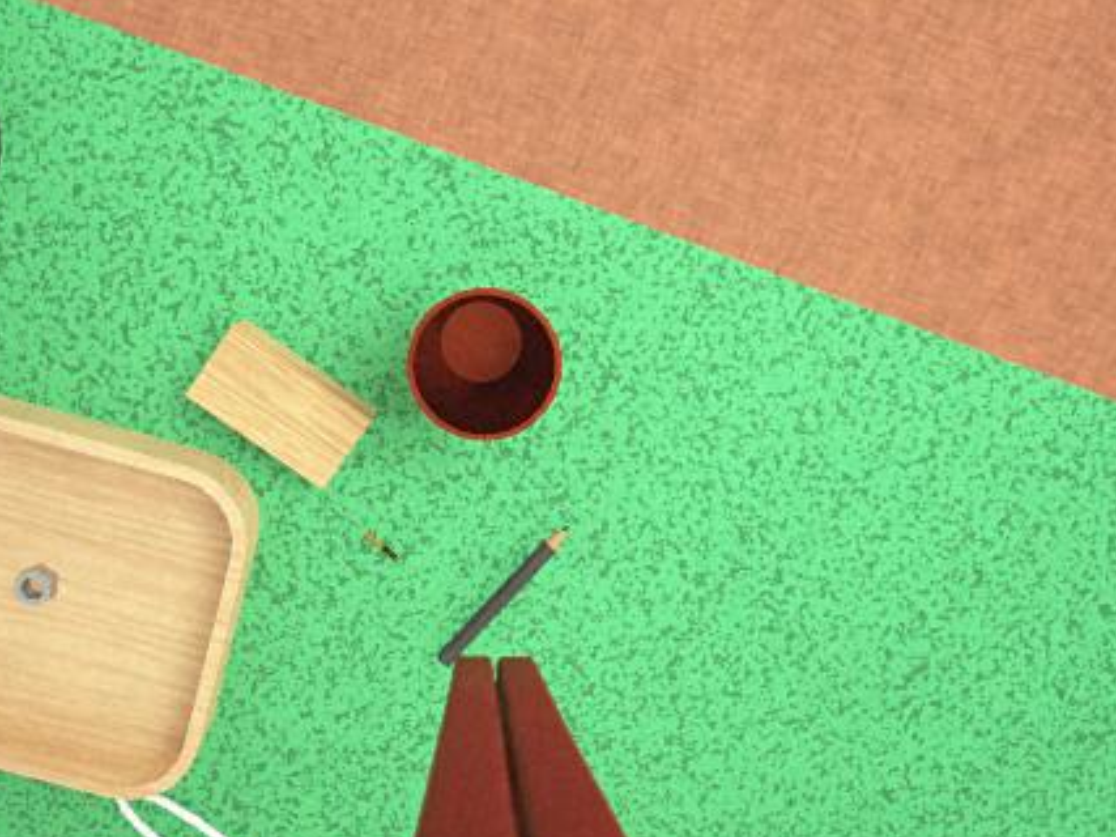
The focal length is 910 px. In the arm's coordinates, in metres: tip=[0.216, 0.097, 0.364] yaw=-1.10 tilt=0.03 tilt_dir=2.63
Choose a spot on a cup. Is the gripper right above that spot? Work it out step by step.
Cup: at (484, 364)
Spot straight below the gripper: (472, 339)
Gap right in the image ≈ 0.007 m
Gap up in the image ≈ -0.013 m
Image right, in the arm's axes = (cos(yaw), sin(yaw)) = (cos(-1.10), sin(-1.10)) = (0.454, -0.891)
Image up, in the arm's axes = (-sin(yaw), cos(yaw)) = (0.891, 0.454)
Move = gap right × image right + gap up × image up = 0.007 × (0.454, -0.891) + (-0.013) × (0.891, 0.454) = (-0.008, -0.012) m
Goal = tip + move = (0.216, 0.097) + (-0.008, -0.012) = (0.208, 0.085) m
Length of the move = √((-0.008)² + (-0.012)²) = 0.014 m
Lined up (within 0.02 m)? 0.014 < 0.02, so yes
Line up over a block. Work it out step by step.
Block: at (280, 401)
Spot straight below the gripper: (472, 339)
Gap right in the image ≈ -0.097 m
Gap up in the image ≈ -0.032 m
Image right, in the arm's axes = (cos(yaw), sin(yaw)) = (cos(-1.10), sin(-1.10)) = (0.454, -0.891)
Image up, in the arm's axes = (-sin(yaw), cos(yaw)) = (0.891, 0.454)
Move = gap right × image right + gap up × image up = -0.097 × (0.454, -0.891) + (-0.032) × (0.891, 0.454) = (-0.073, 0.072) m
Goal = tip + move = (0.216, 0.097) + (-0.073, 0.072) = (0.143, 0.169) m
Length of the move = √((-0.073)² + 0.072²) = 0.103 m
Lined up to begin with (within 0.02 m)? 0.103 ≥ 0.02, so no
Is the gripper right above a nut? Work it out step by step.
Nut: at (30, 592)
Spot straight below the gripper: (472, 339)
Gap right in the image ≈ -0.241 m
Gap up in the image ≈ -0.147 m
Image right, in the arm's axes = (cos(yaw), sin(yaw)) = (cos(-1.10), sin(-1.10)) = (0.454, -0.891)
Image up, in the arm's axes = (-sin(yaw), cos(yaw)) = (0.891, 0.454)
Move = gap right × image right + gap up × image up = -0.241 × (0.454, -0.891) + (-0.147) × (0.891, 0.454) = (-0.240, 0.148) m
Goal = tip + move = (0.216, 0.097) + (-0.240, 0.148) = (-0.024, 0.245) m
Length of the move = √((-0.240)² + 0.148²) = 0.282 m
Lined up (within 0.02 m)? 0.282 ≥ 0.02, so no
